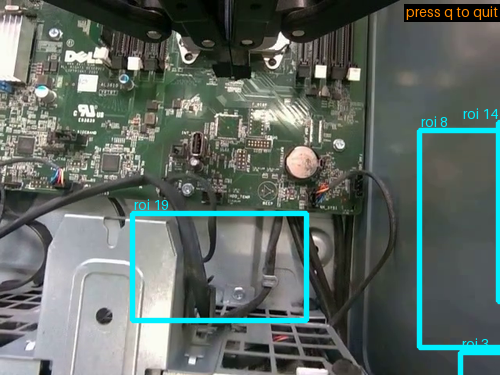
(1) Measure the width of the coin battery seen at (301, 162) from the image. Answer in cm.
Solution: 2.0
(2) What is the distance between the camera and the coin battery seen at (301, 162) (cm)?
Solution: 19.4
